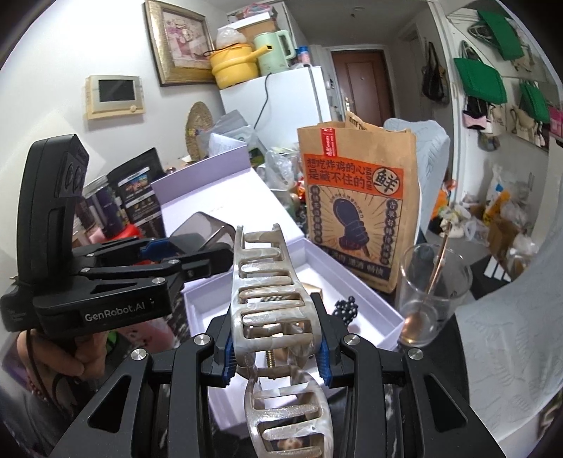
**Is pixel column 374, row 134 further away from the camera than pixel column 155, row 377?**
yes

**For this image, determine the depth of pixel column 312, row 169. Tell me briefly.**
281 mm.

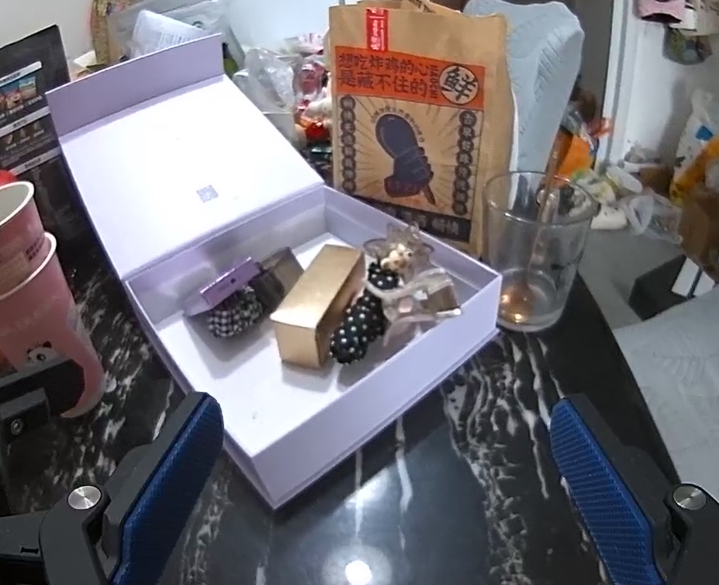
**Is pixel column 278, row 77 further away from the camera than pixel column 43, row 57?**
yes

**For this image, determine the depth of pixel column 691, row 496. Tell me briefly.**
69 mm.

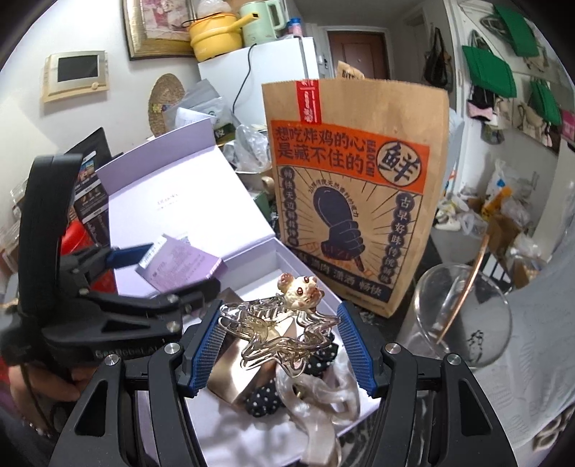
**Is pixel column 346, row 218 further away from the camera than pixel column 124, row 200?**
no

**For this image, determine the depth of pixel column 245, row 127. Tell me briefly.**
389 mm.

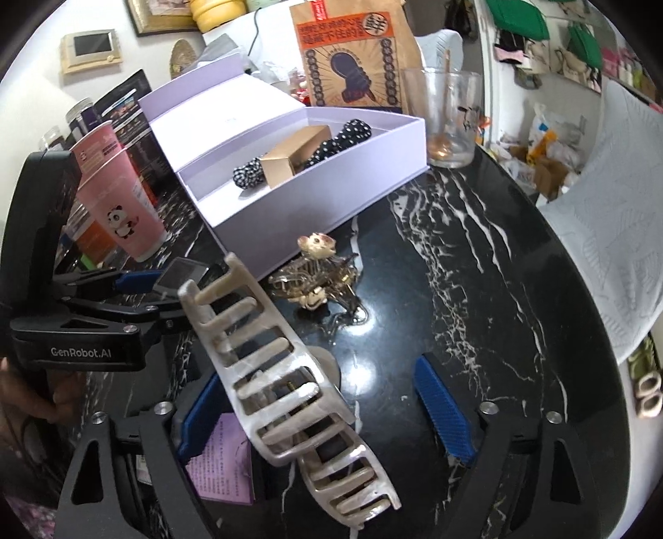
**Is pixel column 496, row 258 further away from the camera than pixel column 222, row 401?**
yes

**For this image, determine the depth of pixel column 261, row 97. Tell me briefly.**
336 mm.

